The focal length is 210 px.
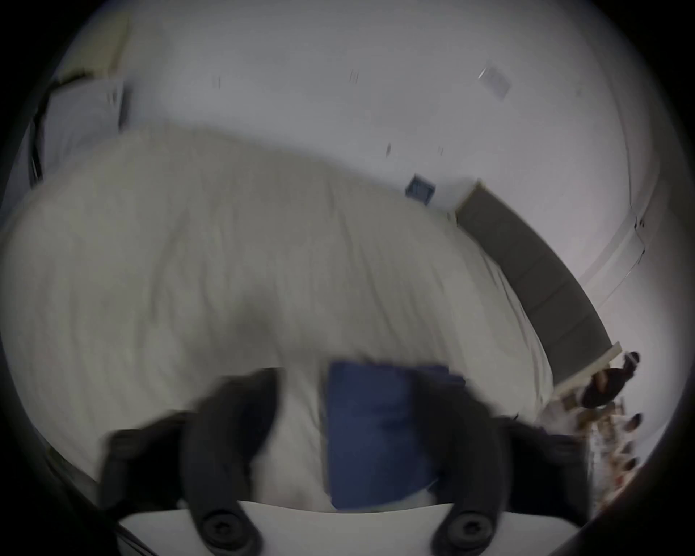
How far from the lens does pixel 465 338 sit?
15.76 inches

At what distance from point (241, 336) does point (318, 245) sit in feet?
0.718

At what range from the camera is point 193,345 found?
169 mm

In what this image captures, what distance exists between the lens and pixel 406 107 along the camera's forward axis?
2.542 ft

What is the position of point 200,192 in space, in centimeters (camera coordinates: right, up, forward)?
(-29.5, 17.5, 32.1)

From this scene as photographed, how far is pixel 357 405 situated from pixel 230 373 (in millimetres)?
140

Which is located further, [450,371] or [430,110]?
[430,110]

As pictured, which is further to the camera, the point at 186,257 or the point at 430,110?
the point at 430,110

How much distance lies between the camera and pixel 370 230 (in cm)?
50.8

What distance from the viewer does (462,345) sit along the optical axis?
38.3 centimetres

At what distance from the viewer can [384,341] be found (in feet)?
0.977

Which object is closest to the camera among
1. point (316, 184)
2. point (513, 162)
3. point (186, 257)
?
point (186, 257)

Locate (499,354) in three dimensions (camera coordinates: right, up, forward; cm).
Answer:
(40.3, -20.1, 42.9)

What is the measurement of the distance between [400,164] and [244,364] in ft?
3.847

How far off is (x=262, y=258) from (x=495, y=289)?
79.2 centimetres

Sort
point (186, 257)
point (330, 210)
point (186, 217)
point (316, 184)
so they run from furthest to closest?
point (316, 184), point (330, 210), point (186, 217), point (186, 257)

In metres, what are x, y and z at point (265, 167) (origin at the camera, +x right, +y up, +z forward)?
(-0.242, 0.326, 0.517)

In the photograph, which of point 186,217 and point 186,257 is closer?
point 186,257

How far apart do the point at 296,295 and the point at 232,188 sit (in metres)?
0.297

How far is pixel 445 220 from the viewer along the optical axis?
3.297 ft

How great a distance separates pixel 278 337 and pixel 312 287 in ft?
0.319

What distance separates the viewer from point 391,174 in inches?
41.50

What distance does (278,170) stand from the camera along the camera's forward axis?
1.766ft
